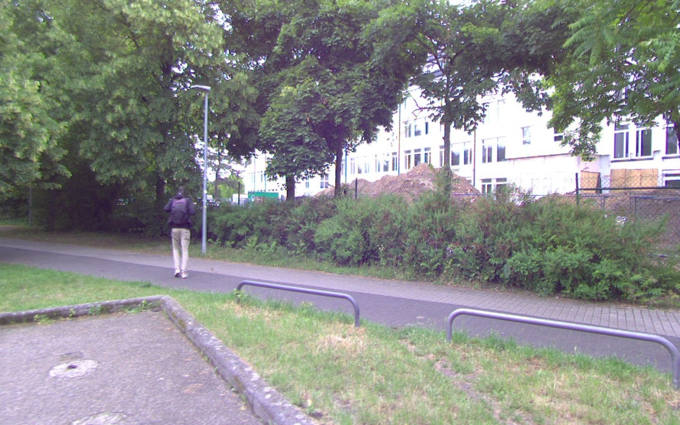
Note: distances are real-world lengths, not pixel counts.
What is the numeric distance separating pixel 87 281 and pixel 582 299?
831cm

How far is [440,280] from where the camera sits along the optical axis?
8.76 metres

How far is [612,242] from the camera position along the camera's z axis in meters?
7.66

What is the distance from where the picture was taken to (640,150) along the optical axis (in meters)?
42.5

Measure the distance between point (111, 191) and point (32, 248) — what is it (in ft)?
34.4

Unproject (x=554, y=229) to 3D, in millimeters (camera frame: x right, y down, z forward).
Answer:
(4044, 301, 8467)

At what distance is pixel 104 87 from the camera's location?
13378 mm

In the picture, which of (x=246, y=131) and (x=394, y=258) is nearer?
(x=394, y=258)

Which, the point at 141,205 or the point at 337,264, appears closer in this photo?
the point at 337,264

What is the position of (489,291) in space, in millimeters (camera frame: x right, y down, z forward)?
(2600, 1323, 7802)

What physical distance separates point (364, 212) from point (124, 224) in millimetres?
13696

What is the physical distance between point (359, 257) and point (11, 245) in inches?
416

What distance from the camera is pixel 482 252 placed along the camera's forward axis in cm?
892

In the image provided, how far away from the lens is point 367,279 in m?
8.76

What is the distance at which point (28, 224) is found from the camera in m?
21.6

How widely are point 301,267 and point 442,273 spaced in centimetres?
313

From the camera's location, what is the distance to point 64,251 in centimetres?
1204

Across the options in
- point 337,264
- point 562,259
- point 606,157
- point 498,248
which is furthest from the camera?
point 606,157

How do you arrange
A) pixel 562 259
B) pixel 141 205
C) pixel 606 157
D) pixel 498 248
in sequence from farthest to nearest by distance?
pixel 606 157 → pixel 141 205 → pixel 498 248 → pixel 562 259

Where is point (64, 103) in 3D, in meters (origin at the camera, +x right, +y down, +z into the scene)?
(-8.02, -3.06, 12.87)

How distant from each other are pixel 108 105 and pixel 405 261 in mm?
10419

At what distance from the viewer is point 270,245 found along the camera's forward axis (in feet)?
38.2

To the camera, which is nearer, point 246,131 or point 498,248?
point 498,248
